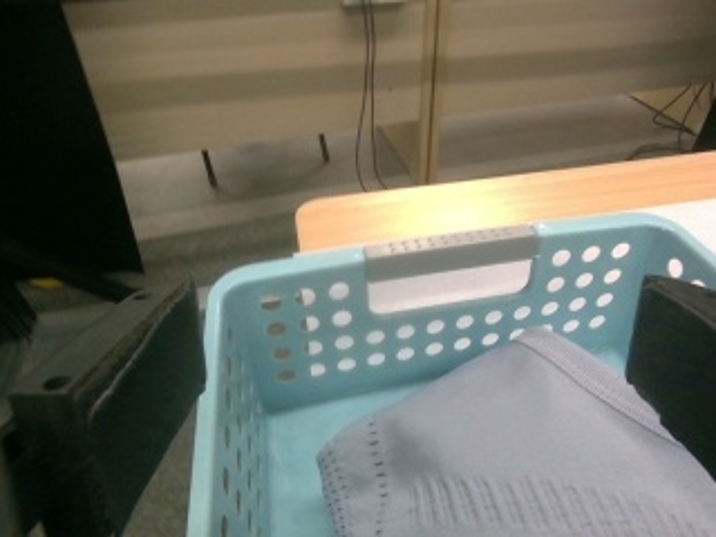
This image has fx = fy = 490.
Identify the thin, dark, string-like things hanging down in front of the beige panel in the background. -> Cables
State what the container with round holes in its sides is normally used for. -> Holding or storing items
The garment near (497, 448) from the basket wall near (262, 278), distance? Roughly is fine. Answer in a sentence. -> That's roughly 11 centimetres.
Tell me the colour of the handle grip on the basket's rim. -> The handle grip is grey.
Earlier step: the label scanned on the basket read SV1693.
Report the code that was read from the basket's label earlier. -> The code read from the basket's label was SV1693.
